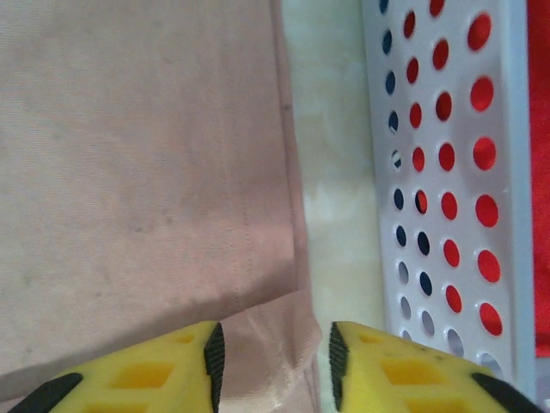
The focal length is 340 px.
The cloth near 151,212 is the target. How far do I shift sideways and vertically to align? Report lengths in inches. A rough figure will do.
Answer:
left by 2in, up by 0in
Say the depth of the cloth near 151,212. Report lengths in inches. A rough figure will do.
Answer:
about 5in
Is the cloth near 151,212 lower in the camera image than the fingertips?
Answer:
no
